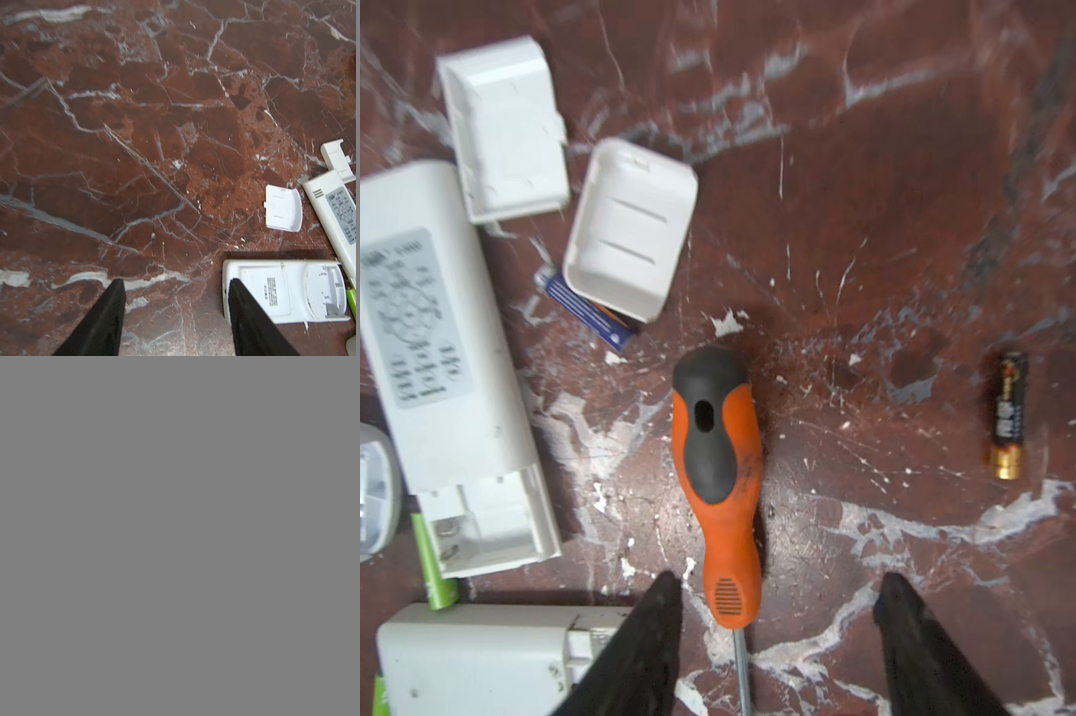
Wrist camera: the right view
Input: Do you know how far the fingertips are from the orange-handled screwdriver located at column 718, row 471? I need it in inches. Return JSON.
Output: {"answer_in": 1.8}
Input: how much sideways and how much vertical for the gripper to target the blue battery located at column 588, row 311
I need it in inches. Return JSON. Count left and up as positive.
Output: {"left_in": 2.8, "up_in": 1.3}
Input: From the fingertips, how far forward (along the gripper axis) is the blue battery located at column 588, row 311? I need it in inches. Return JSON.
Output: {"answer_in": 3.4}
